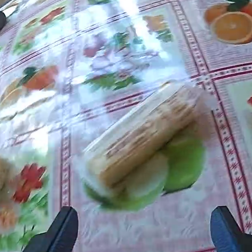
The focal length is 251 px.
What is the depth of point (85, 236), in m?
0.161
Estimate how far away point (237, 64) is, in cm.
17.5
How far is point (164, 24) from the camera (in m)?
0.219
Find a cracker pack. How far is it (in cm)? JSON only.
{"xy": [146, 134], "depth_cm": 15.8}
